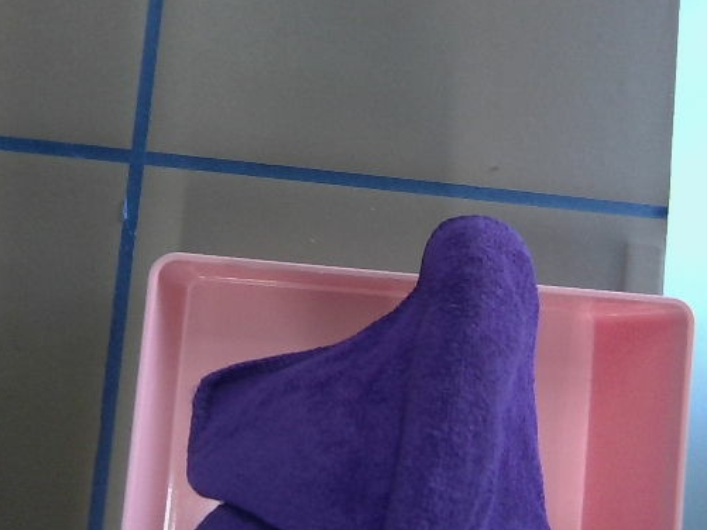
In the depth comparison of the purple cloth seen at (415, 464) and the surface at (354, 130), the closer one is the purple cloth seen at (415, 464).
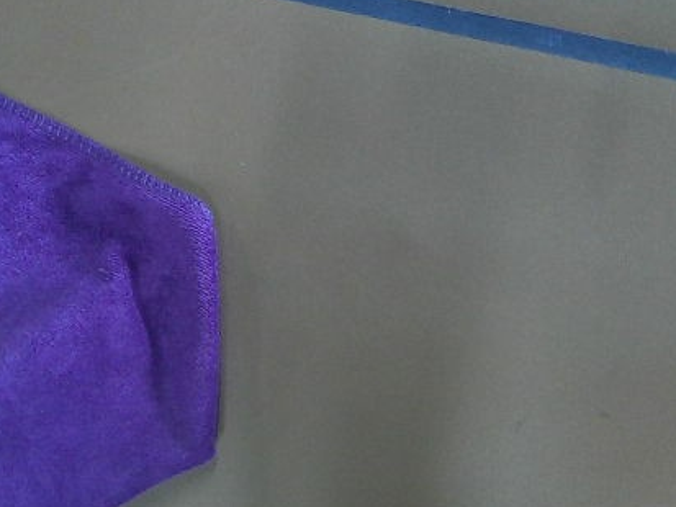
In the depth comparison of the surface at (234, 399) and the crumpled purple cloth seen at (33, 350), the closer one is the crumpled purple cloth seen at (33, 350).
